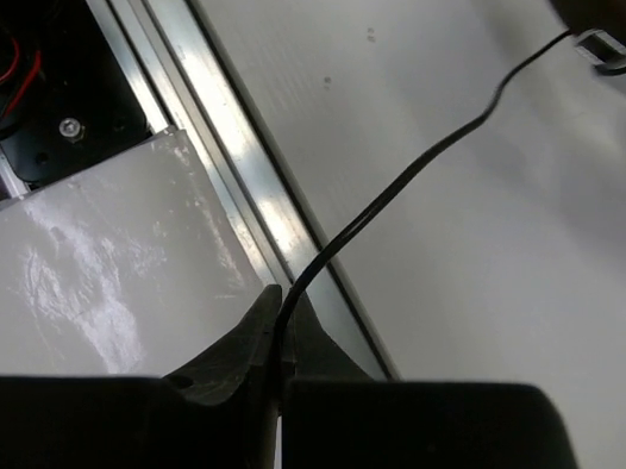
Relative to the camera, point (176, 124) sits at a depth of 25 cm.
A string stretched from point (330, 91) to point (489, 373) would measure 18 cm.
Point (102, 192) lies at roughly 23 cm from the camera.
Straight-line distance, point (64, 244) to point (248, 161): 10 cm.
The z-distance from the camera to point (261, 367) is 8 cm.
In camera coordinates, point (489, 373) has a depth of 26 cm.
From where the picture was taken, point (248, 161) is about 26 cm away.
